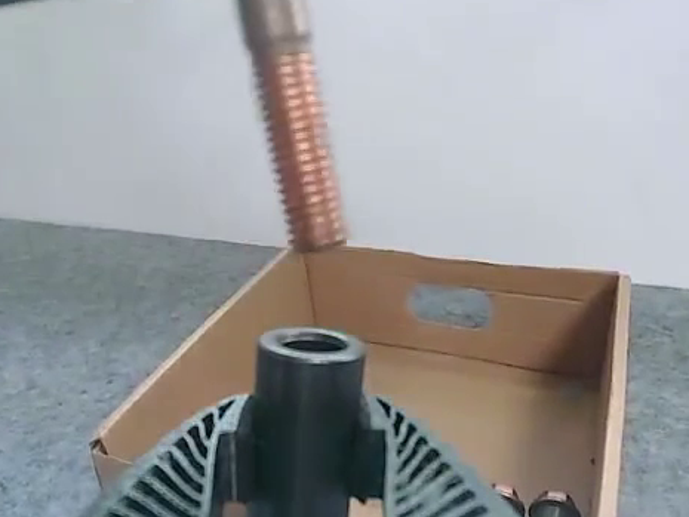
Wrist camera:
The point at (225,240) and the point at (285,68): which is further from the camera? My answer is the point at (225,240).
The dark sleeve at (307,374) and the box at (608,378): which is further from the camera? My answer is the box.
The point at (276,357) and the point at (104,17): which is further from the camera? My answer is the point at (104,17).
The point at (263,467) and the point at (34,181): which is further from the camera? My answer is the point at (34,181).
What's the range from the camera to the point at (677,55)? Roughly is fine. The depth is 385 millimeters.
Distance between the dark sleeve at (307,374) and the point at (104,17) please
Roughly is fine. It comes to 491 millimeters.
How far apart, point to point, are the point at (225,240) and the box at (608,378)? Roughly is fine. About 377 millimeters apart.
